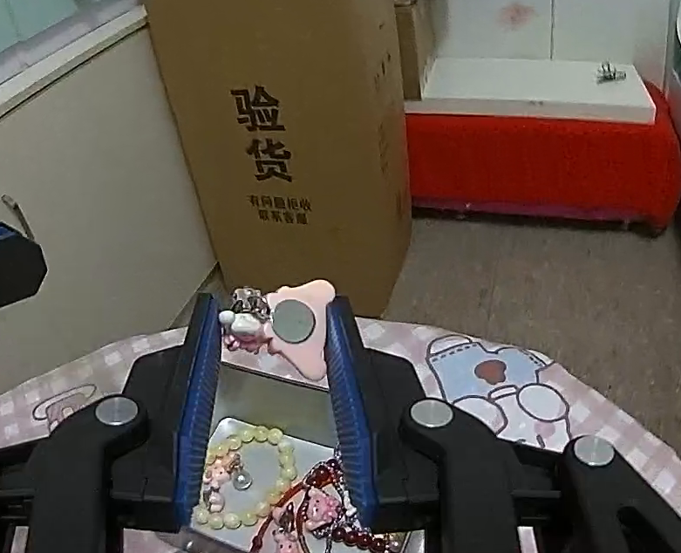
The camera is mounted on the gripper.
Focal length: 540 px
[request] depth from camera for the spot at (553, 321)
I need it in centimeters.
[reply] ~124.3 cm
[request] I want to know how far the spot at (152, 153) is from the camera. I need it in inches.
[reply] ~42.9 in
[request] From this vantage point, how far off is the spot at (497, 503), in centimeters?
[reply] ~6.7 cm
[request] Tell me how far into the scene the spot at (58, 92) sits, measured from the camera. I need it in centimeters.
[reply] ~81.4 cm
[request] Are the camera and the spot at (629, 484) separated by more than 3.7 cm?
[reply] yes
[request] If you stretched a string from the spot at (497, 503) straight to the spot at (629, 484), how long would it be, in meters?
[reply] ~0.022 m
